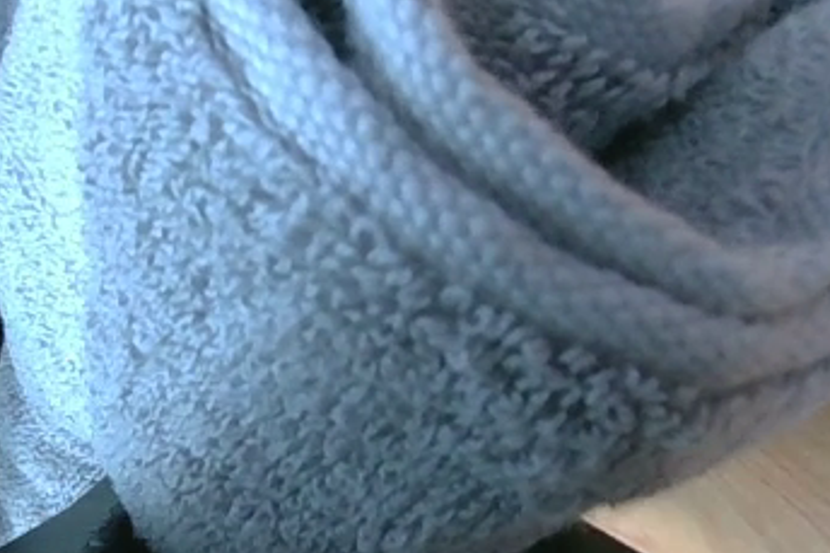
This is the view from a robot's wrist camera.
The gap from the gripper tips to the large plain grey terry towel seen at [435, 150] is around 3 in.
